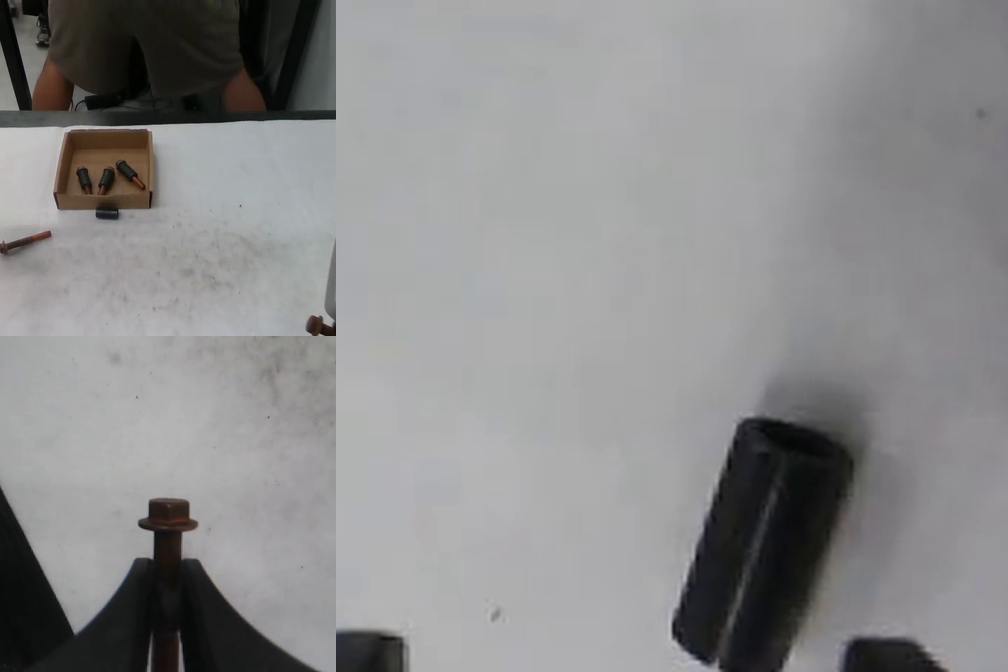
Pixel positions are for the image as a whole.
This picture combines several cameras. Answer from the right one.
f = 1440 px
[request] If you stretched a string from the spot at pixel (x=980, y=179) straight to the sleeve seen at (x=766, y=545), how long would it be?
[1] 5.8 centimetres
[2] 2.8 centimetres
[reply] 1
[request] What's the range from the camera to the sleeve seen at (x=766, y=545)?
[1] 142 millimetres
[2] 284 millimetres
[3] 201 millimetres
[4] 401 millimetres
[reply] 3
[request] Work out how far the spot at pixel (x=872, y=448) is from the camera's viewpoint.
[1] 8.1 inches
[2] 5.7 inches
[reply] 1
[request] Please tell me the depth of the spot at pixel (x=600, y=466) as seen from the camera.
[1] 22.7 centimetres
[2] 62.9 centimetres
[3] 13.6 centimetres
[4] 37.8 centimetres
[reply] 1
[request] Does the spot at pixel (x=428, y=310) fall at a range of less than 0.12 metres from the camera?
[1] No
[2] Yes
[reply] 1
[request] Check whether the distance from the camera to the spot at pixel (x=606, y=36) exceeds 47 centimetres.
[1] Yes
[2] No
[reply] 2
